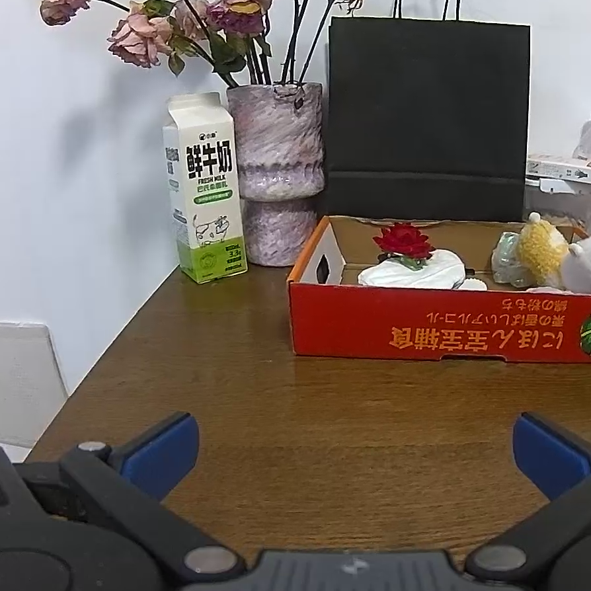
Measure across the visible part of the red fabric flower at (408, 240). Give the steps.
Physical size: about 5.1 cm
Edge pixels: (381, 235), (432, 246)
Apparent size = sqrt((432 - 381)^2 + (246 - 235)^2) = 52 px
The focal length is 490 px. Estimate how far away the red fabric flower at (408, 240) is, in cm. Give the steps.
Depth = focal length * physical size / apparent size = 490 * 5.1 / 52 = 48.1 cm
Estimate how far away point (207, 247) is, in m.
0.591
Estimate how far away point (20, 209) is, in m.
0.733
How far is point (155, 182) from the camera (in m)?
0.718
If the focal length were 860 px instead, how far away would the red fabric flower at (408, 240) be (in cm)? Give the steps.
Depth = focal length * physical size / apparent size = 860 * 5.1 / 52 = 84.3 cm
